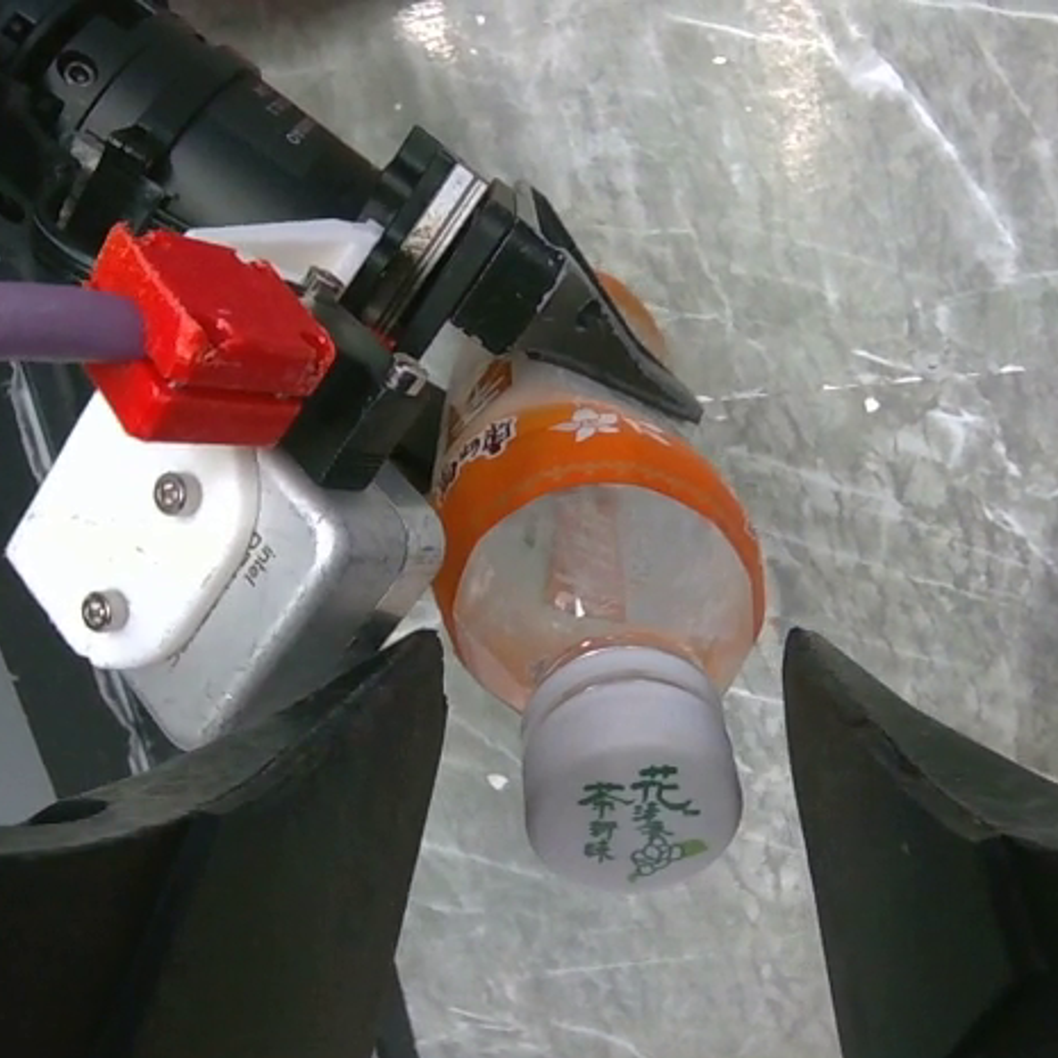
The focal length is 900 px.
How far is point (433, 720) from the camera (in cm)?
14.3
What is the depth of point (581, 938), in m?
0.46
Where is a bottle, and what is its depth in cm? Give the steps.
Position in the image: (604, 590)
Endpoints: (444, 625), (761, 625)
Apparent span = 761 − 444 = 317 px
True span ≈ 5.5 cm
Distance = focal length × true span ÷ apparent span = 900 × 5.5 ÷ 317 = 15.6 cm
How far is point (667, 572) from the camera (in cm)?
14.8
